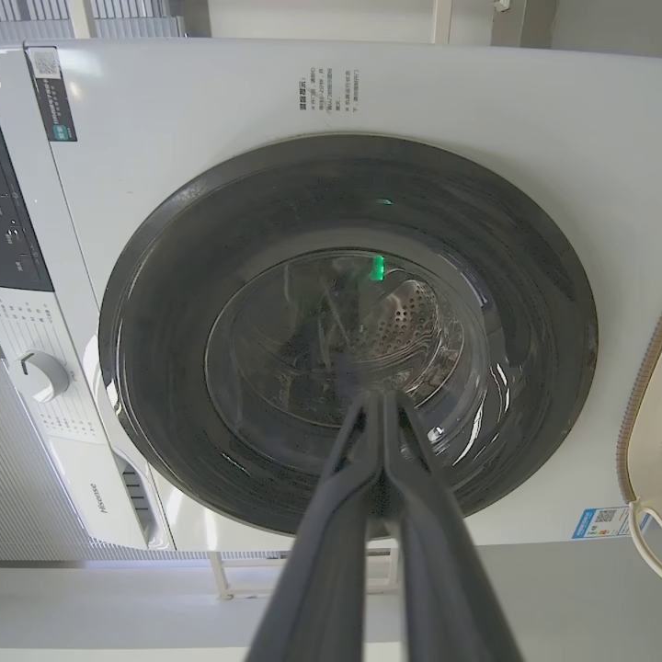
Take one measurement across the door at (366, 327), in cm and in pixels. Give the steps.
Real size ≈ 42.6 cm
Endpoints: (102, 359), (593, 300)
Size in pixels = sqrt((593 - 102)^2 + (359 - 300)^2) = 495 px
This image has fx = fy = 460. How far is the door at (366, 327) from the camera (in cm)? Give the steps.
Depth = focal length * real size / size in pixels = 460 * 42.6 / 495 = 39.6 cm
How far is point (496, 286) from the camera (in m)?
0.383
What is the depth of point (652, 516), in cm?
49.9
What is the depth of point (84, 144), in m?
0.343
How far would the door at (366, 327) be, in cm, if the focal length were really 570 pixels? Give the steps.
Depth = focal length * real size / size in pixels = 570 * 42.6 / 495 = 49.1 cm
